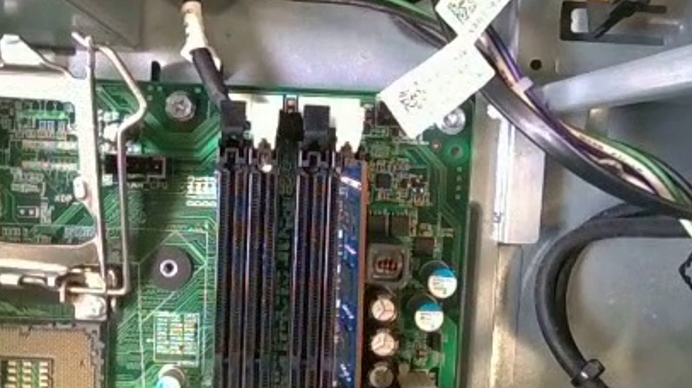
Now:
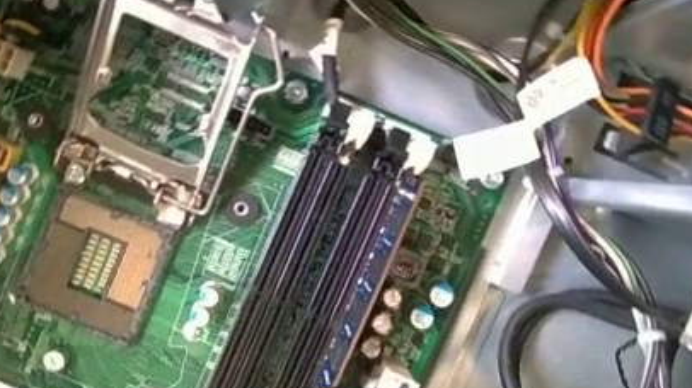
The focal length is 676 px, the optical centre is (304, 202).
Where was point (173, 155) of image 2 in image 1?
[65, 236]
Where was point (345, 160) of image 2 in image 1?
[265, 167]
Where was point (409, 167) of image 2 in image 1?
[343, 146]
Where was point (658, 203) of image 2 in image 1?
[665, 79]
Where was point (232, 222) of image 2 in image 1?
[165, 287]
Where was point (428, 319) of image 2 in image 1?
[436, 316]
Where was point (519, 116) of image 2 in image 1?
[450, 34]
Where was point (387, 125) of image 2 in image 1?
[301, 105]
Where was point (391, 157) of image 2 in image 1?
[316, 143]
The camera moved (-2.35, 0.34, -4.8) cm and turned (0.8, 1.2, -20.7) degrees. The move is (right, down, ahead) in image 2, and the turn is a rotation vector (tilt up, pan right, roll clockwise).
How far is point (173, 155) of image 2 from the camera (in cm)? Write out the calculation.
Same point in image 1: (65, 236)
Lens distortion: small
Corrected for the turn = (65, 236) rotated by (-0.8, -1.2, 20.7) degrees = (51, 156)
Disparity in x = 51 − 173 = -122 px
Pixels from centre = 51 − 304 = -253 px
Depth = (focal length × move right − pixels from centre × move ahead) ÷ disparity = (676 × (-2.35) − (-253) × (-4.8)) ÷ (-122) = (-1588.6 − 1214.4) ÷ (-122) = -2803 ÷ (-122) = 23.0 cm
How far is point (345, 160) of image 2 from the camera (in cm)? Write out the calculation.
Same point in image 1: (265, 167)
Lens distortion: small
Corrected for the turn = (265, 167) rotated by (-0.8, -1.2, 20.7) degrees = (264, 162)
Disparity in x = 264 − 345 = -81 px
Pixels from centre = 264 − 304 = -40 px
Depth = (focal length × move right − pixels from centre × move ahead) ÷ disparity = (676 × (-2.35) − (-40) × (-4.8)) ÷ (-81) = (-1588.6 − 192) ÷ (-81) = -1780.6 ÷ (-81) = 22.0 cm
